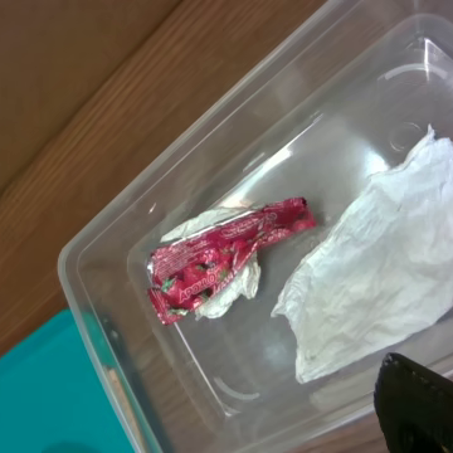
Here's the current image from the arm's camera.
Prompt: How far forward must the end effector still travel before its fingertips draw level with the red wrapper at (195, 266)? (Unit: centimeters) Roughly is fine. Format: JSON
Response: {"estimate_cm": 20}

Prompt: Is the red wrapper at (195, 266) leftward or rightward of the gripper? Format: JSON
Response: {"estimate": "right"}

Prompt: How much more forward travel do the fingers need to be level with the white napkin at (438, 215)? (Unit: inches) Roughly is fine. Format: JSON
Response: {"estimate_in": 7}

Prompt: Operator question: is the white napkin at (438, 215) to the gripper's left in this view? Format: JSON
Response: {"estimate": false}

